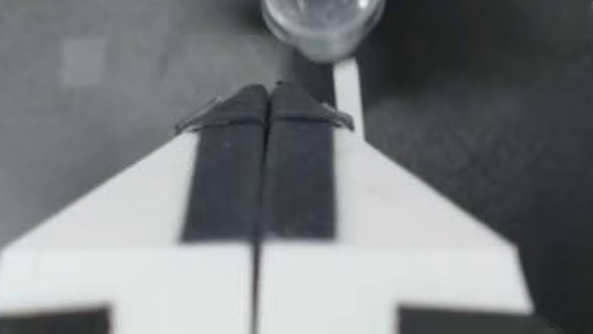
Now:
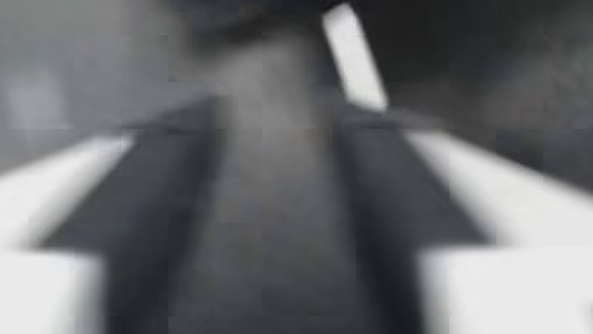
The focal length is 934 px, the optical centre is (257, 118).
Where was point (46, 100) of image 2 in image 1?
[93, 62]
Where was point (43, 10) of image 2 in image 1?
out of view
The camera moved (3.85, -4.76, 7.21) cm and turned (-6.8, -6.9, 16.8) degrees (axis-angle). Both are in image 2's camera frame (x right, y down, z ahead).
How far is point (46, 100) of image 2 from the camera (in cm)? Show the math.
In image 1: (93, 62)
Lens distortion: small
Without the rotation = (93, 62) rotated by (6.8, 6.9, -16.8) degrees = (179, -14)
Disparity in x = 179 - 46 = 133 px
Pixels from centre = 179 - 257 = -78 px
Depth = (focal length * move right - pixels from centre * move ahead) / disparity = (934 * 3.85 - (-78) * 7.21) / 133 = (3595.9 - (-562.38)) / 133 = 4158.28 / 133 = 31.3 cm
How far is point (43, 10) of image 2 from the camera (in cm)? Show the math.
In image 1: out of view, so can't triangulate
Depth by eye: about 32.0 cm
